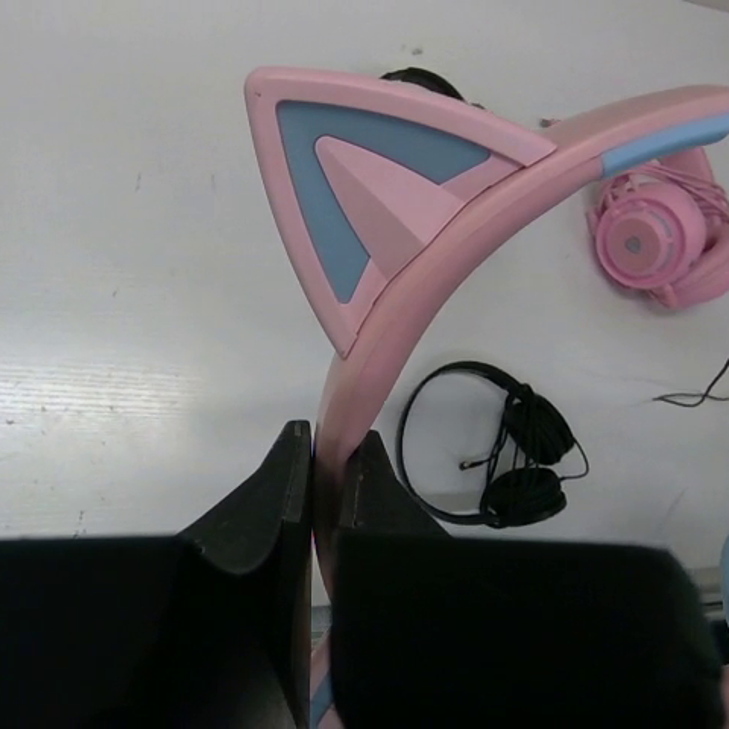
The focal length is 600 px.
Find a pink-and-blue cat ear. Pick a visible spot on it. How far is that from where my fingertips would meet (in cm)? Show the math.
Where the fingertips would meet: pixel (335, 436), depth ~ 14.9 cm
Pink-and-blue cat ear: pixel (371, 163), depth ~ 10.4 cm
Forward = object depth - fingertip depth = 10.4 - 14.9 = -4.5 cm
Right of the fingertips ~ 0.8 cm
Down from the fingertips ~ -5.3 cm
Distance = sqrt(forward**2 + right**2 + down**2) = sqrt((-4.5)**2 + 0.8**2 + (-5.3)**2) = 7.0 cm
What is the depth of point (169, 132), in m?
0.532
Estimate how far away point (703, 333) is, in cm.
69.0
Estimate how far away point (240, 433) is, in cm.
52.0
